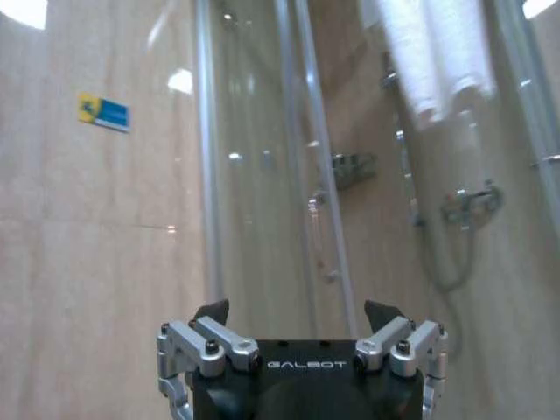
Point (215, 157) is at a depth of 90.9 cm.
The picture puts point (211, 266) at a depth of 83.8 cm.
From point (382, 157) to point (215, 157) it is 83.2 cm.
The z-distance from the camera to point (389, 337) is 13.9 cm.
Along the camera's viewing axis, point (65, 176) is 65.8 cm out.
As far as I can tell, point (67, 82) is 70.2 cm from the camera.
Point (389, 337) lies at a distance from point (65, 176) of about 77.6 cm.
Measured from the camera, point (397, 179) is 131.3 cm away.
